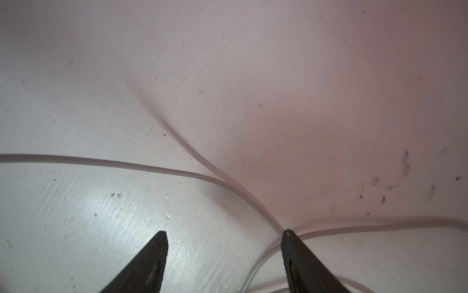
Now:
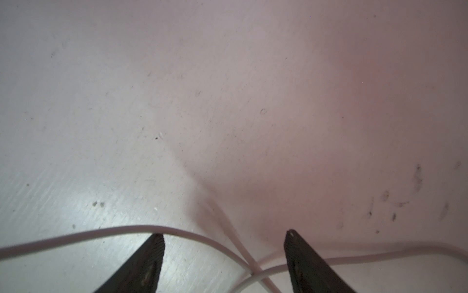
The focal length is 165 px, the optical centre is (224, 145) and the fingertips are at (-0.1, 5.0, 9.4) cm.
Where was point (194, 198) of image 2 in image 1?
[200, 187]
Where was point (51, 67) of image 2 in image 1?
[68, 74]
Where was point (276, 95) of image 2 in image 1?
[272, 91]
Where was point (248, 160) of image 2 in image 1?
[247, 151]
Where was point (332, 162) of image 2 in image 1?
[324, 151]
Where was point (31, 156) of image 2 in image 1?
[55, 154]
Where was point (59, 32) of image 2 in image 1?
[73, 43]
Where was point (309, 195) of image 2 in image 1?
[304, 181]
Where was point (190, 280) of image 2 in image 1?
[199, 260]
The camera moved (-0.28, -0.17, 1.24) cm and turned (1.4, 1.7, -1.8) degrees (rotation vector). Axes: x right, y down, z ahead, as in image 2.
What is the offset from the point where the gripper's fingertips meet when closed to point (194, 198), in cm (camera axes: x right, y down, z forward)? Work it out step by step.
Match in image 1: (200, 187)
Lens distortion: small
Corrected for the turn = (200, 187) rotated by (-1.4, -1.7, 1.8) degrees = (193, 191)
Disparity in y = 191 - 198 = -7 px, too small to triangulate
Depth by eye ≈ 11.9 cm
Right of the camera ≈ -2.2 cm
Down from the camera ≈ 3.6 cm
Offset = (right, down, depth) - fingertips = (-2.2, 3.6, 11.9) - (-0.1, 5.0, 9.4) = (-2.1, -1.4, 2.5) cm
If I closed now, would that point be between the fingertips? no
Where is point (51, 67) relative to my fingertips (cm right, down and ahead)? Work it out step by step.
Match in image 1: (68, 74)
Lens distortion: small
Corrected for the turn = (68, 74) rotated by (-1.4, -1.7, 1.8) degrees = (63, 72)
Disparity in x = 63 - 51 = 12 px
Pixels from centre = 63 - 224 = -161 px
Depth = (focal length × move right - pixels from centre × move ahead) / disparity = (165 × (-0.28) - (-161) × 1.24) / 12 = (-46.2 - (-199.64)) / 12 = 153.44 / 12 = 12.8 cm
Right of the camera ≈ -13.5 cm
Down from the camera ≈ -5.7 cm
Offset = (right, down, depth) - fingertips = (-13.5, -5.7, 12.8) - (-0.1, 5.0, 9.4) = (-13.4, -10.7, 3.4) cm
If I closed now, would that point be between the fingertips? no
